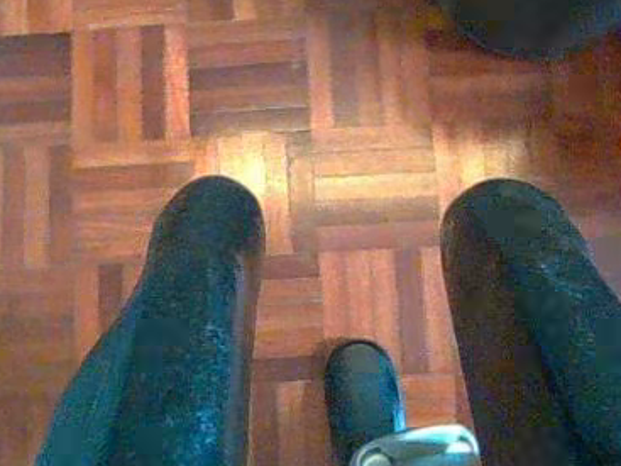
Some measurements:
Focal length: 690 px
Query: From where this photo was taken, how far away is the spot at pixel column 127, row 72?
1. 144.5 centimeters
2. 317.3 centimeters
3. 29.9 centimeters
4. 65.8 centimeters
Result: 4
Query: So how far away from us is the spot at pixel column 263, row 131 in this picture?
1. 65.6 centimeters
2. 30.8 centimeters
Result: 1
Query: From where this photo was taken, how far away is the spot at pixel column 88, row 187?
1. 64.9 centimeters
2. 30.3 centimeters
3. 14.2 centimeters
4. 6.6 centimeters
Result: 1
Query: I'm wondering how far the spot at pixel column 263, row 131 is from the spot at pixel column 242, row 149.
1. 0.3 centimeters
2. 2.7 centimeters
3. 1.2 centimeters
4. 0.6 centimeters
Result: 2
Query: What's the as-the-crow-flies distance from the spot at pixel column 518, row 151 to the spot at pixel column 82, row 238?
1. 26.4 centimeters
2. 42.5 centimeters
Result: 2
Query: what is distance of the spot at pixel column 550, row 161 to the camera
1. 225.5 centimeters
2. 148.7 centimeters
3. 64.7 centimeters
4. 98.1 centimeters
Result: 3
